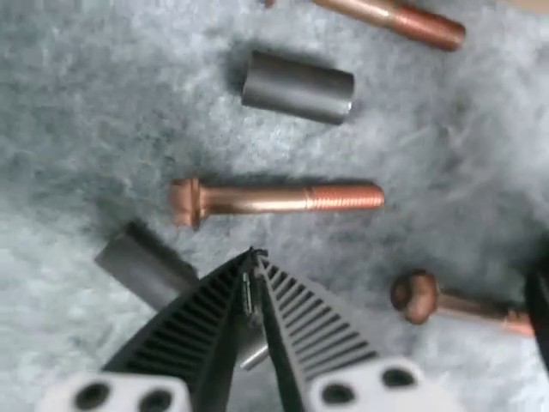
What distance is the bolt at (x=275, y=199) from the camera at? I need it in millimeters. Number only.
128
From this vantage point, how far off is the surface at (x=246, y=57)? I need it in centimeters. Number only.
12.5
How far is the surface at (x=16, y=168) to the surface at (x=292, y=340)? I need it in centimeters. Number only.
10.6
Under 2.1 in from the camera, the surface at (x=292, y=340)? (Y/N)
N
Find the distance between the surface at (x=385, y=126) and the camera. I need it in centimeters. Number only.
13.3
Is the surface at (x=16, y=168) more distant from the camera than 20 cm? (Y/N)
N
